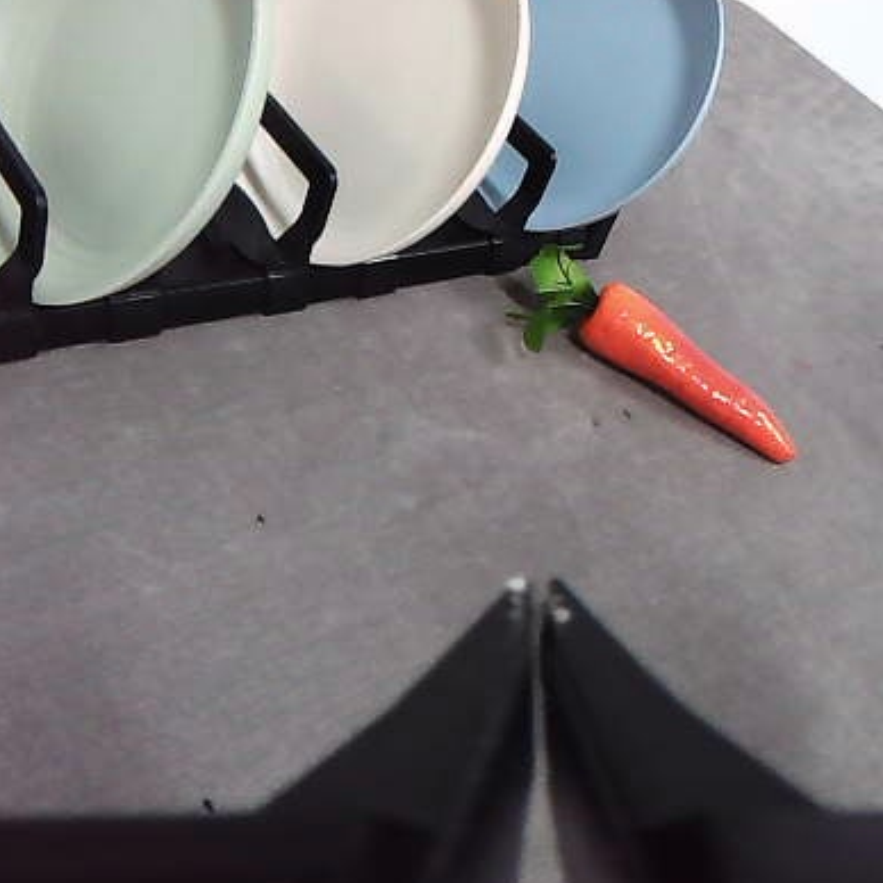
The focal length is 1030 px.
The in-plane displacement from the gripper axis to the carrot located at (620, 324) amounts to 4.5 cm right and 8.5 cm down.
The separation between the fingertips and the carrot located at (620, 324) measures 44.4 cm.
